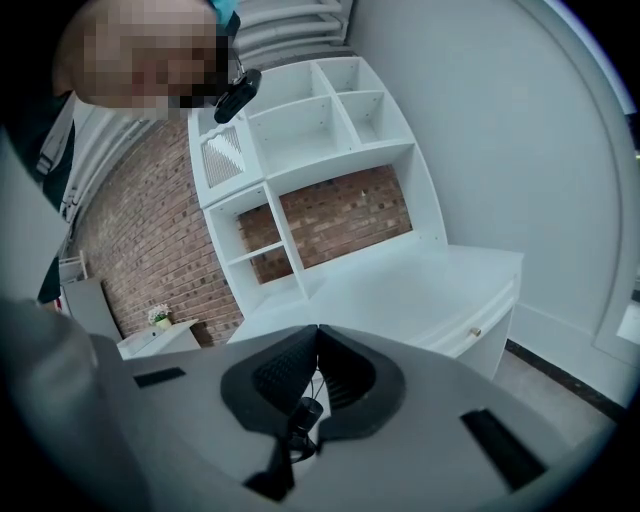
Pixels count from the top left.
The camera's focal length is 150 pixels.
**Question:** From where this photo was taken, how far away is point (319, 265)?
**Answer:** 78.7 centimeters

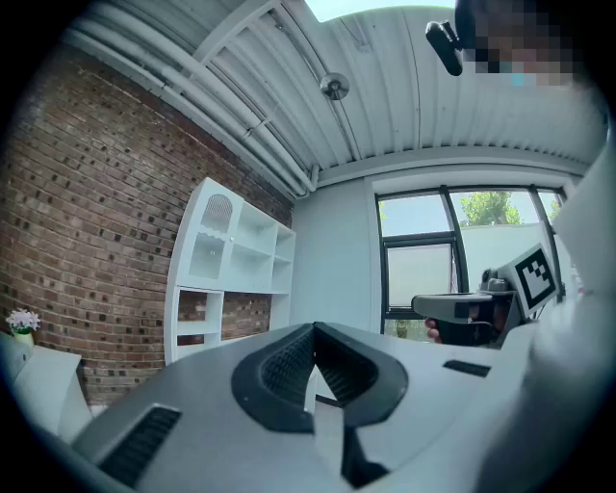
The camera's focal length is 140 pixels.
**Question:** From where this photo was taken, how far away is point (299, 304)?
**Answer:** 158.2 centimeters

